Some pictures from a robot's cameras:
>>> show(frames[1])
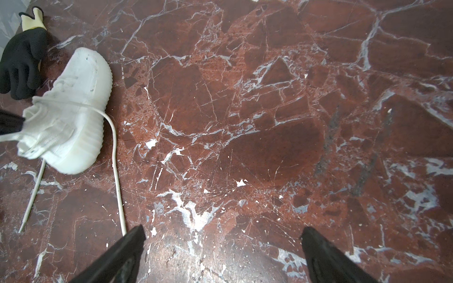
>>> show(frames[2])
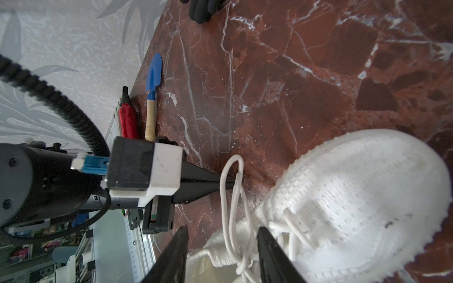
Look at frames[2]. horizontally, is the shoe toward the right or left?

right

